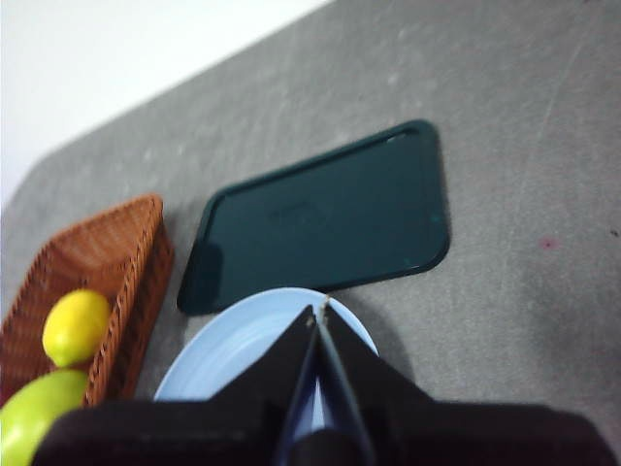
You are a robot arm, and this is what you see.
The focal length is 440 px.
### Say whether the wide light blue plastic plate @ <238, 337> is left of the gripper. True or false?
True

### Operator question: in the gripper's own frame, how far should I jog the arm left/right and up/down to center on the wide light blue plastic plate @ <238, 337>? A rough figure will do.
Move the gripper 6 centimeters left and 13 centimeters down.

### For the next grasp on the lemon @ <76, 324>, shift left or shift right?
Left.

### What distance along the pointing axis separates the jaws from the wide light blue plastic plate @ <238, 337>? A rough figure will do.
Still 19 centimeters.

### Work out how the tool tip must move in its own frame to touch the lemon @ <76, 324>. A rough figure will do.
In the end effector's own frame, reaching the lemon @ <76, 324> takes a move of 22 centimeters left, 15 centimeters down and 23 centimeters forward.

